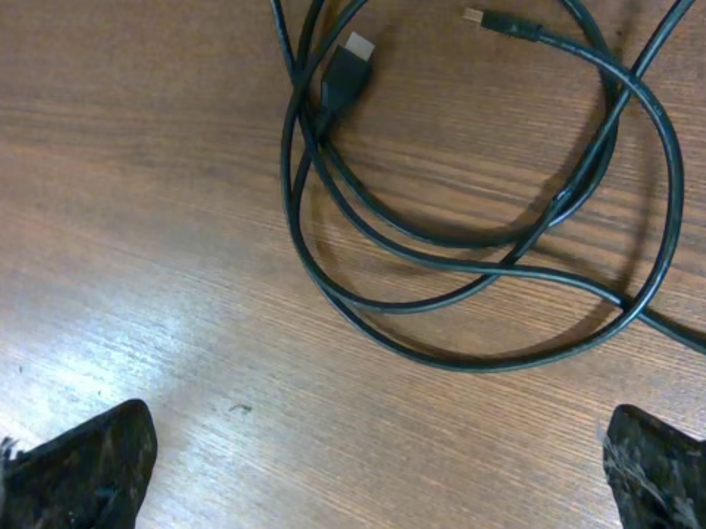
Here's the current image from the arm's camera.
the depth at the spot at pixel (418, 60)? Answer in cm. 24.9 cm
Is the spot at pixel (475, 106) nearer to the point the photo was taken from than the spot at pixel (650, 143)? No
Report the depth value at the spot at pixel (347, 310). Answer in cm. 26.6 cm
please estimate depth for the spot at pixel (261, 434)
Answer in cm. 29.8 cm
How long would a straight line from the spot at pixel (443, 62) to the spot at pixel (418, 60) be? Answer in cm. 1.4 cm
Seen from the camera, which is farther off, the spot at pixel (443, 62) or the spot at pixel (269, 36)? The spot at pixel (269, 36)
